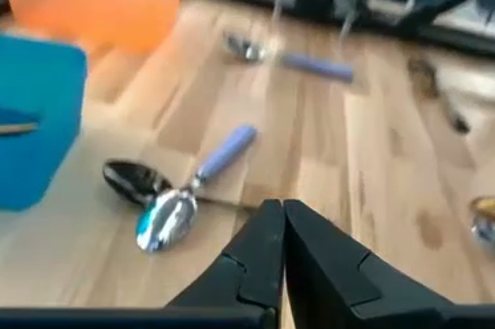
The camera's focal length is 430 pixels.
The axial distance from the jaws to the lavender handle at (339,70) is 42.6 cm.
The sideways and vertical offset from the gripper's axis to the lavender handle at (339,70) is 10.2 cm right and 3.7 cm down.
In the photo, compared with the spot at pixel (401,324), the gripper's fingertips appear higher.
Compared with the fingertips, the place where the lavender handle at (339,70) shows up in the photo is higher.
